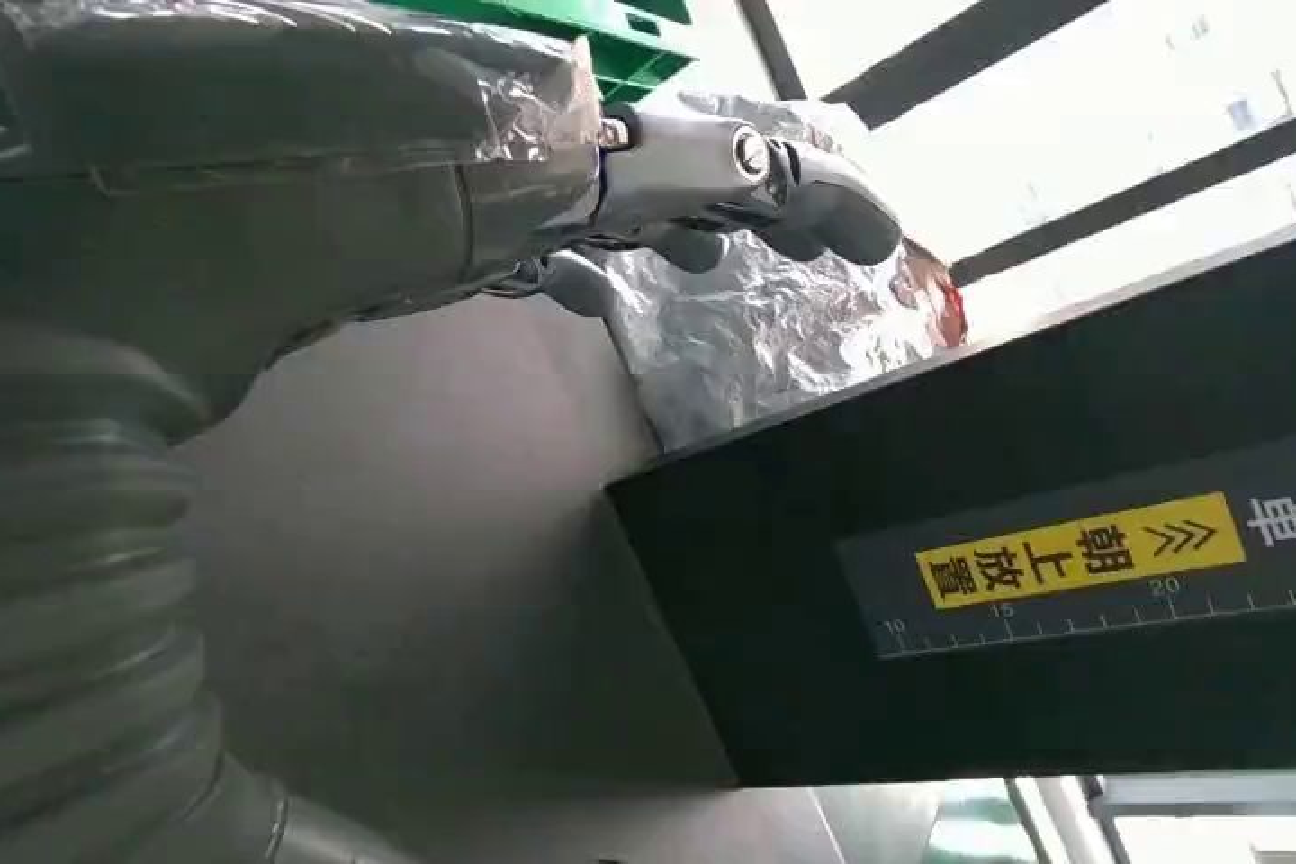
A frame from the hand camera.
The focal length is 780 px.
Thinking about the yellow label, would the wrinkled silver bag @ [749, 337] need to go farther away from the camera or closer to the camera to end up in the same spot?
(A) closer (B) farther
(A)

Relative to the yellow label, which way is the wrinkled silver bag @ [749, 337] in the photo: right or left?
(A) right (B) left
(B)

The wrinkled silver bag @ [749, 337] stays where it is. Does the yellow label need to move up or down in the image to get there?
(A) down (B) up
(B)

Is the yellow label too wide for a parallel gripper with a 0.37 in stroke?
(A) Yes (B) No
(A)

